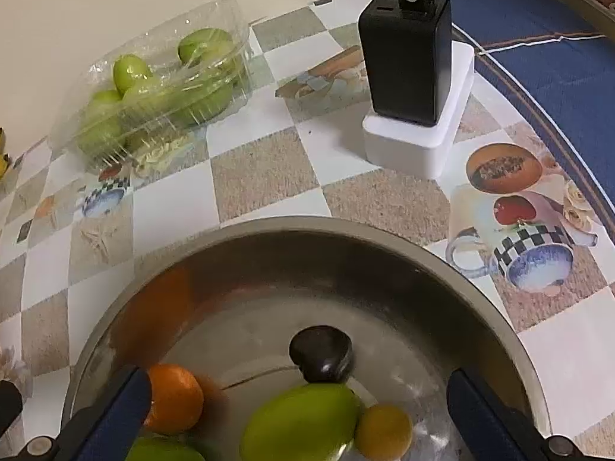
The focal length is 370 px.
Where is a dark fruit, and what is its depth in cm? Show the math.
Position in the image: (319, 350)
Opposite edges: (289, 354), (352, 354)
Size in the image = 352 - 289 = 63 px
Real size ≈ 2.8 cm
Depth = focal length · real size / size in the image = 370 · 2.8 / 63 = 16.4 cm
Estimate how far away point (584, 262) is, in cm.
15.5
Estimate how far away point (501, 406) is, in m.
0.080
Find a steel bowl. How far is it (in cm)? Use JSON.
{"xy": [217, 307], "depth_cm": 19.6}
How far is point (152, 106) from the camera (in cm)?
24.1
